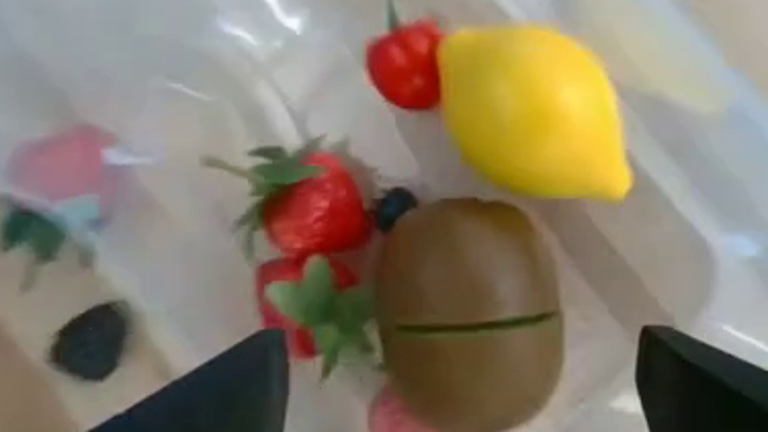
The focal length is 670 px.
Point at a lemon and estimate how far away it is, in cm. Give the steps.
Location: (535, 113)
Edge pixels: (443, 113), (621, 113)
Apparent size = 621 - 443 = 178 px
Real size ≈ 4.7 cm
Depth = focal length · real size / apparent size = 670 · 4.7 / 178 = 17.7 cm
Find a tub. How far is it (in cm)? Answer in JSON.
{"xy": [723, 261], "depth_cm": 20.5}
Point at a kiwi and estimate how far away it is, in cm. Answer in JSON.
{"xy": [470, 342], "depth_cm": 16.5}
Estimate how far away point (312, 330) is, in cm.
19.2
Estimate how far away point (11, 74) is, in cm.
22.9
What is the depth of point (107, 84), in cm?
22.5
